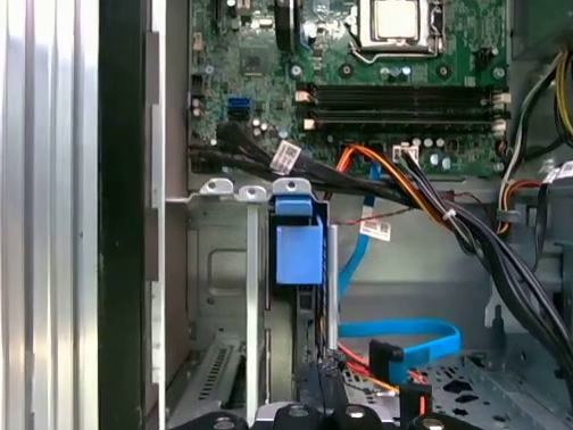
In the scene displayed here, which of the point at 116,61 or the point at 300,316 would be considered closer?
the point at 116,61

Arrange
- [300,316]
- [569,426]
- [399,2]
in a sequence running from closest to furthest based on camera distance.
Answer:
1. [300,316]
2. [569,426]
3. [399,2]

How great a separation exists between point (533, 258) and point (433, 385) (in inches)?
4.50

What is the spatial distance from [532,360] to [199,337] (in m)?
0.247

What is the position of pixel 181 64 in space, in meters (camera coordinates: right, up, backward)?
(-0.076, 0.109, -0.323)

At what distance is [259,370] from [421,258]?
200 mm

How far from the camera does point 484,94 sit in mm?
335

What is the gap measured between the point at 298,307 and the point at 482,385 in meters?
0.186

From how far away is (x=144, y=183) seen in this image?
19.0 centimetres

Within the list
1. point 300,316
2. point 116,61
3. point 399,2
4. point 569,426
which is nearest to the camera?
point 116,61

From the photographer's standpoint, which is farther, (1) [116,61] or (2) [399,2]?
(2) [399,2]

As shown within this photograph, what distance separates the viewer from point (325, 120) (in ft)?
1.078

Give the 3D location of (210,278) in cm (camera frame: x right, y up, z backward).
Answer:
(-6.0, -5.0, -36.1)

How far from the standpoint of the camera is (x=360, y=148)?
12.29 inches

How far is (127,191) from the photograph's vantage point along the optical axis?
0.188 metres

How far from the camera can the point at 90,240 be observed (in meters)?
0.366

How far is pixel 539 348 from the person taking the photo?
0.309m

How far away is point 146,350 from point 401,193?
18.6cm

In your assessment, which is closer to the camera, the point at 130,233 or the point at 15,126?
the point at 130,233

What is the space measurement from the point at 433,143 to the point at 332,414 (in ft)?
0.860

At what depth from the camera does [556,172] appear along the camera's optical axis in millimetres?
282

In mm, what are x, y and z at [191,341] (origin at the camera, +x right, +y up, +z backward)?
(-75, -100, -359)

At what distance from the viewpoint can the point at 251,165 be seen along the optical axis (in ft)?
0.946
